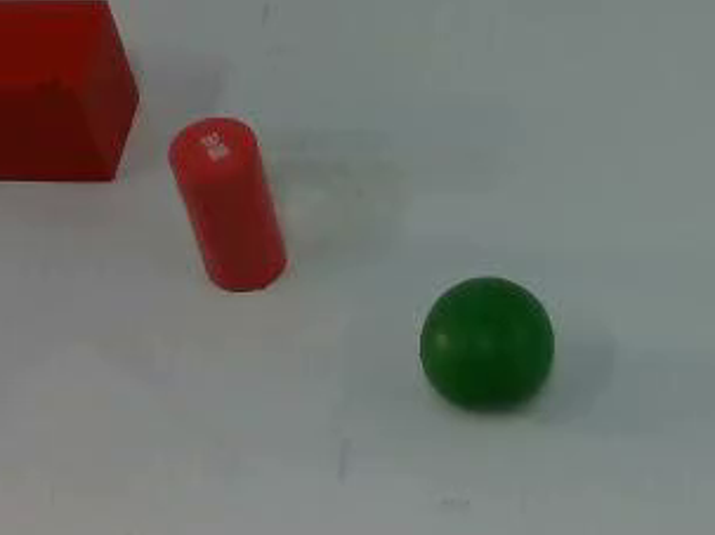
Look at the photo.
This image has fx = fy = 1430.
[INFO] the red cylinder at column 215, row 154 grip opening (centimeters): 3
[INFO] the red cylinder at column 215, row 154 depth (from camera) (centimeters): 47
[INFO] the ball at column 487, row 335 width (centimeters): 4
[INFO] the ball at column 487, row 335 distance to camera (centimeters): 46
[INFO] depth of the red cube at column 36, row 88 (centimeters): 51
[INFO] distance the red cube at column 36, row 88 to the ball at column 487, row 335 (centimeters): 19
